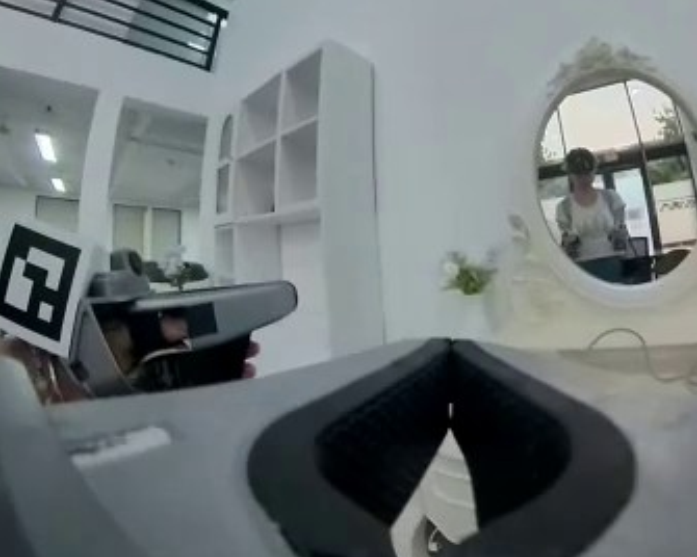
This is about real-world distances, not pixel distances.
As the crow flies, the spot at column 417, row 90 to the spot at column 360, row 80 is two hundred seventy-five millimetres.
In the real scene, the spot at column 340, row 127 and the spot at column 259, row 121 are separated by seven hundred seven millimetres, point to point.
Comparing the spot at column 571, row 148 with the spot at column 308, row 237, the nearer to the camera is the spot at column 571, row 148.
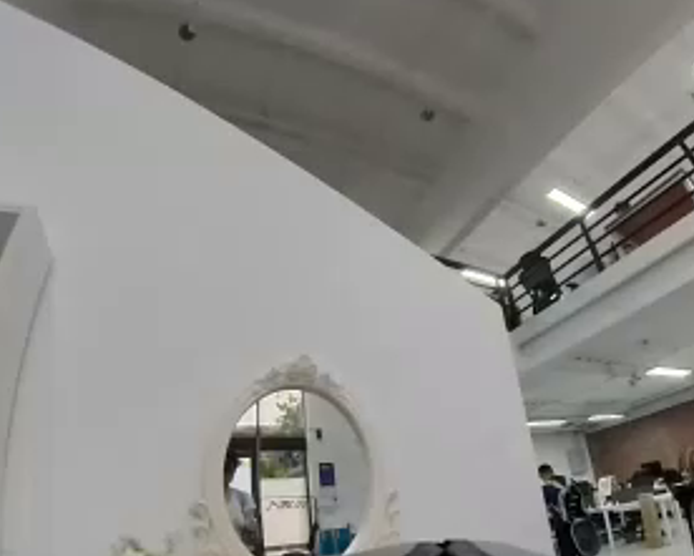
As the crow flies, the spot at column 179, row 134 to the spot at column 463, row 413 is one thousand seven hundred fifty-one millimetres.
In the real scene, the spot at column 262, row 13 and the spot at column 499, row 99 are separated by three thousand thirty-five millimetres, point to point.
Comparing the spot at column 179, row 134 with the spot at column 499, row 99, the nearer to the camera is the spot at column 179, row 134.
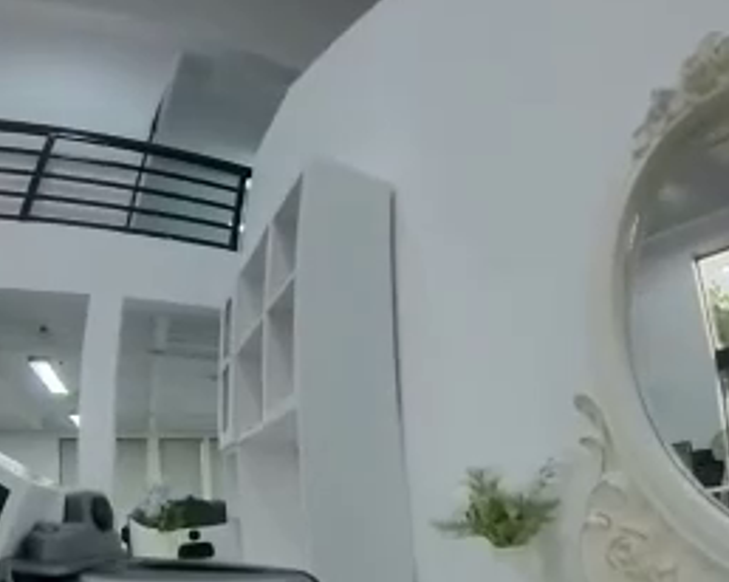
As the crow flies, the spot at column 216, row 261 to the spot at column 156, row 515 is two thousand three hundred sixty-seven millimetres.
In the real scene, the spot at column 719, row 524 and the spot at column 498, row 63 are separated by one thousand forty-two millimetres, point to point.
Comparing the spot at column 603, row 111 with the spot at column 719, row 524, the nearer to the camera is the spot at column 719, row 524.
